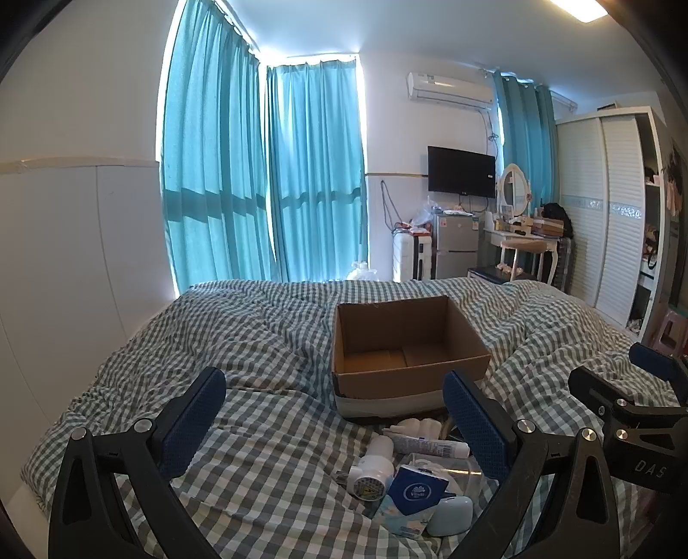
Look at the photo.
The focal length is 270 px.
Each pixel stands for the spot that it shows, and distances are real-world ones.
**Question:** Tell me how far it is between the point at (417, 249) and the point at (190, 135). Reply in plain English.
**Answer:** The segment joining the point at (417, 249) and the point at (190, 135) has a length of 1.77 m.

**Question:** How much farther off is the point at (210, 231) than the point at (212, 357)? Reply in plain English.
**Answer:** The depth of the point at (210, 231) minus the depth of the point at (212, 357) comes out to 0.93 m.

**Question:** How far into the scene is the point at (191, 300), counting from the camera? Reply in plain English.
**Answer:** Looking through the camera, the point at (191, 300) is about 0.70 m away.

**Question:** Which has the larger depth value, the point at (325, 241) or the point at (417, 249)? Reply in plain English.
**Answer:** Between the point at (325, 241) and the point at (417, 249), the greater distance from the camera belongs to the point at (325, 241).

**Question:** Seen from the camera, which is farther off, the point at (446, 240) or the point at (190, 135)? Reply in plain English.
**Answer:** Of the pair the point at (446, 240) and the point at (190, 135), the one farther out is the point at (446, 240).

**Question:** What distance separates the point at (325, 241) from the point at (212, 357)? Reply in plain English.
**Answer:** The direct distance between the point at (325, 241) and the point at (212, 357) works out to 2.24 m.

